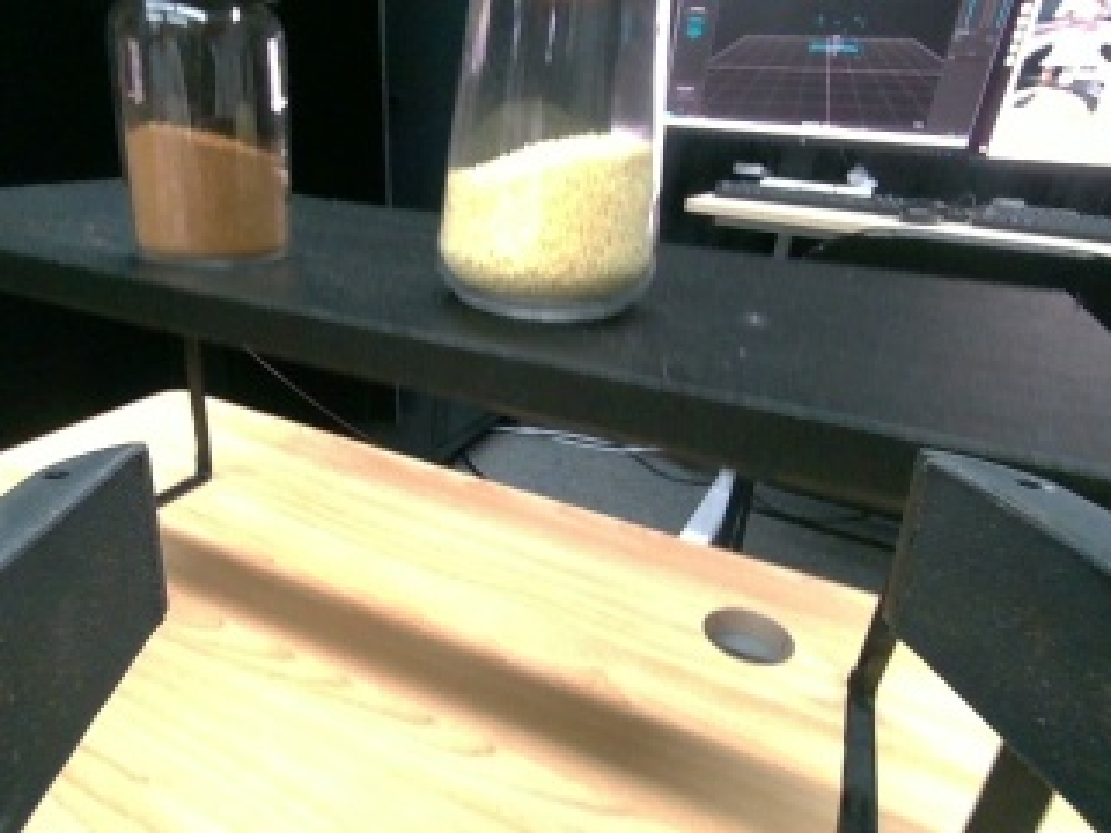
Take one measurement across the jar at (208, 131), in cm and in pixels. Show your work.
Actual size ≈ 5.5 cm
Opposite edges: (119, 131), (286, 131)
Apparent size = 286 - 119 = 167 px
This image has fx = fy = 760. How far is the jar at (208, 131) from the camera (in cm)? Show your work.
Distance = focal length × actual size / apparent size = 760 × 5.5 / 167 = 25.0 cm
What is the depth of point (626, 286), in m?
0.218
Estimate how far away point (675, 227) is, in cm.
206.1
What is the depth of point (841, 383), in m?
0.169
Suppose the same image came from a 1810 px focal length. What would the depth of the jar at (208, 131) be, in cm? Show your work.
Distance = focal length × actual size / apparent size = 1810 × 5.5 / 167 = 59.6 cm
